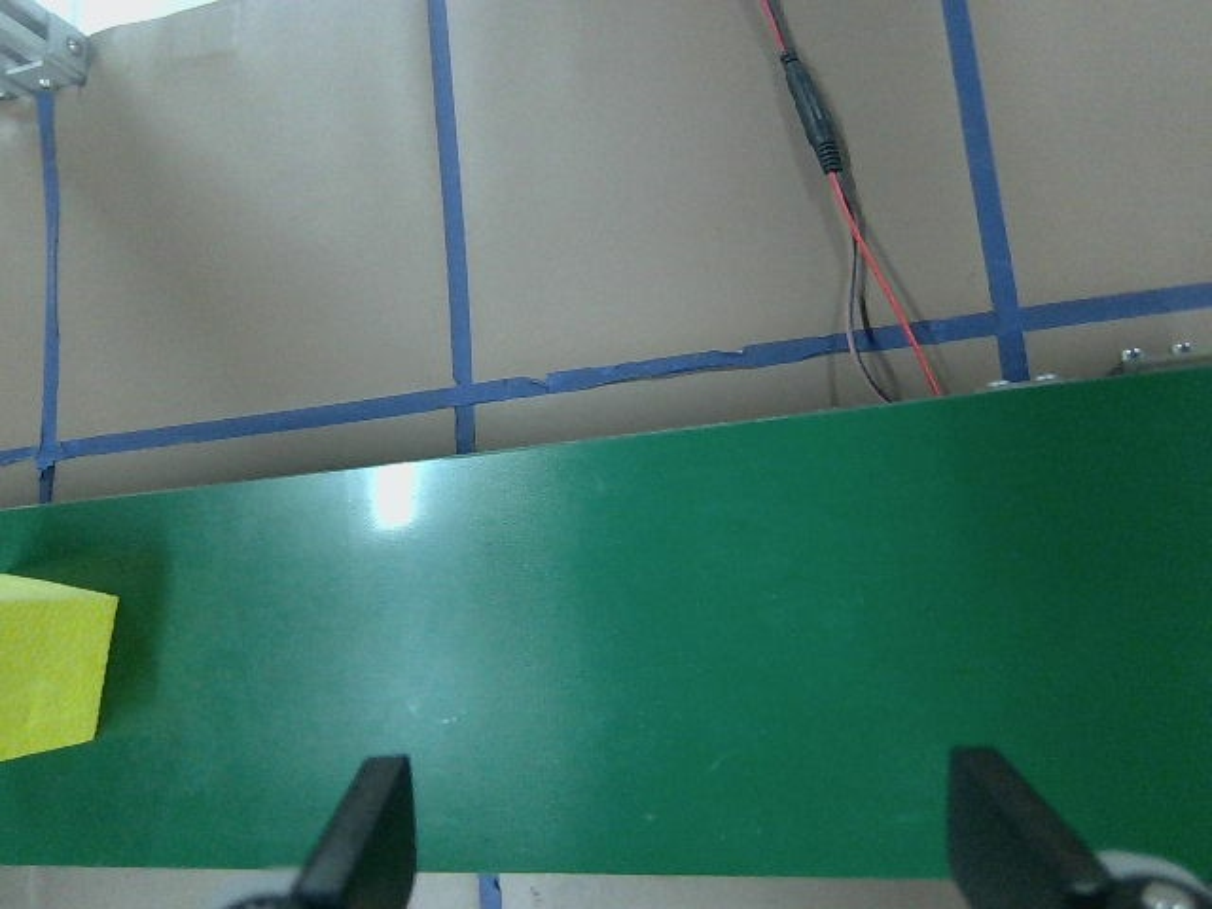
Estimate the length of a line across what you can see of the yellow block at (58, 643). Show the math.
True span ~ 6.4 cm
Endpoints: (58, 584), (58, 747)
Apparent span = 747 - 584 = 163 px
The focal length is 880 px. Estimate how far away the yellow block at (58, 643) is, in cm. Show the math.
Depth = focal length * true span / apparent span = 880 * 6.4 / 163 = 34.6 cm
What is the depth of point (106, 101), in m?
0.494
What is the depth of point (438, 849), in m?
0.316
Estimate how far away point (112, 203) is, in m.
0.484
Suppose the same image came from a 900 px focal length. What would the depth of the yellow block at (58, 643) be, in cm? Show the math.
Depth = focal length * true span / apparent span = 900 * 6.4 / 163 = 35.3 cm
